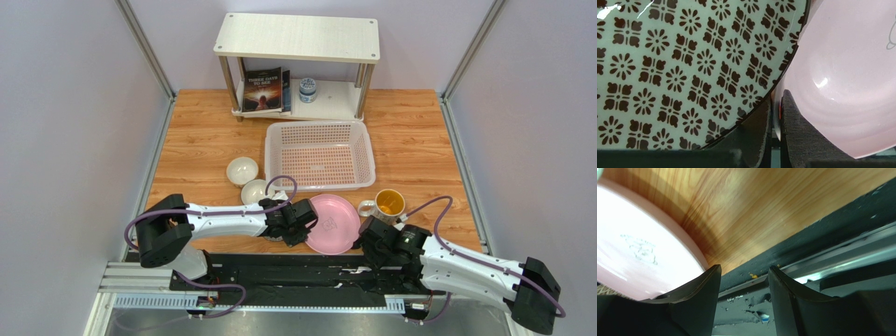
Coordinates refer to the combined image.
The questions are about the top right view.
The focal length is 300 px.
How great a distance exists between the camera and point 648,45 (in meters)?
0.130

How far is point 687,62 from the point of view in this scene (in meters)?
0.131

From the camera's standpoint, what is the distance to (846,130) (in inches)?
7.96

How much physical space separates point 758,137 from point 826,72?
10.0cm

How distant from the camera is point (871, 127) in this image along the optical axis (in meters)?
0.211

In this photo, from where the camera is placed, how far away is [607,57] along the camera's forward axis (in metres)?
0.130

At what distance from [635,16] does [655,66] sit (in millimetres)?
23

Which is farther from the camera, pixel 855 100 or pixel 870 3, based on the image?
pixel 855 100

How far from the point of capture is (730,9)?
11.8 cm

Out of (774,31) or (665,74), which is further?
(665,74)

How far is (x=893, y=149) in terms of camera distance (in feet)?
0.923

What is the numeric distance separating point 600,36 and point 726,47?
0.050 meters

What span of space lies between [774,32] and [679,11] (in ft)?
0.136

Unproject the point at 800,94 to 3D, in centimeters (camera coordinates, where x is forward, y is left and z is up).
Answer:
(16.9, -3.1, -0.6)

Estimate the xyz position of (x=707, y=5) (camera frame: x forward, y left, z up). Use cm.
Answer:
(12.1, 1.5, 3.2)

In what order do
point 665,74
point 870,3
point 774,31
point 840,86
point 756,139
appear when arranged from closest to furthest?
point 756,139, point 774,31, point 665,74, point 870,3, point 840,86

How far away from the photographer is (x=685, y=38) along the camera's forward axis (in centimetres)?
12.8

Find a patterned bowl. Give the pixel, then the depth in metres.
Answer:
(619, 15), 0.123 metres
